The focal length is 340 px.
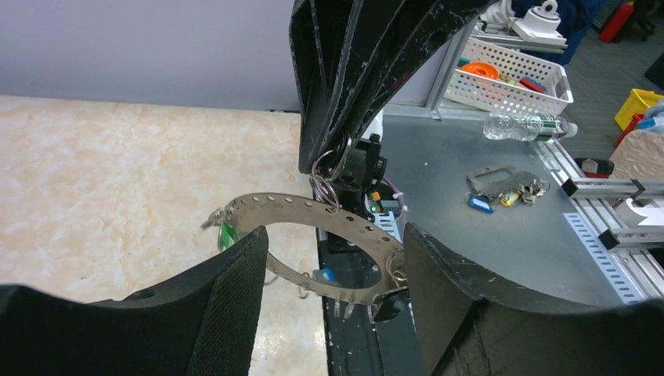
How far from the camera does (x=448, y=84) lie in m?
0.822

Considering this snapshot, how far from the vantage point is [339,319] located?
1.438ft

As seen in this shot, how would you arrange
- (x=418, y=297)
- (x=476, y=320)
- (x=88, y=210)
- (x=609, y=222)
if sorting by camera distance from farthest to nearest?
(x=609, y=222) → (x=88, y=210) → (x=418, y=297) → (x=476, y=320)

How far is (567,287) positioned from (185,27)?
798 mm

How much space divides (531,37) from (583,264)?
34.44 inches

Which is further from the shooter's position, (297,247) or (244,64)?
(244,64)

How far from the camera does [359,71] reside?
0.447 ft

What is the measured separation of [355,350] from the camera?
0.416 metres

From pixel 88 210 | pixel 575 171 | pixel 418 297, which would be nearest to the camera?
pixel 418 297

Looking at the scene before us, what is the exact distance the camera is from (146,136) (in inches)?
23.86

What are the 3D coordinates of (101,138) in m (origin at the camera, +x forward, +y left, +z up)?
(0.587, 0.414, 0.087)

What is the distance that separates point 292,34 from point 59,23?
67.5 cm

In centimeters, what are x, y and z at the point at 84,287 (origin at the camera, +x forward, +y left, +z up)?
(41.6, 31.4, -12.3)

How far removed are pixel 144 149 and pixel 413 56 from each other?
580mm

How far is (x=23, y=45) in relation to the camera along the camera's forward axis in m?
0.617

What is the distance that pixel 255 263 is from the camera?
0.121 meters

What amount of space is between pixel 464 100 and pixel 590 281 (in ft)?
1.575

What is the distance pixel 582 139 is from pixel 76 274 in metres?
2.859

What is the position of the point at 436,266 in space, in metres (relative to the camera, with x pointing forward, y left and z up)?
(0.099, -0.029, -0.023)

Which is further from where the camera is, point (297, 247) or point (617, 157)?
point (617, 157)

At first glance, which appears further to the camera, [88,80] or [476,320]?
[88,80]

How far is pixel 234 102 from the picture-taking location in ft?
2.472

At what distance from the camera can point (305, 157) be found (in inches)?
6.27
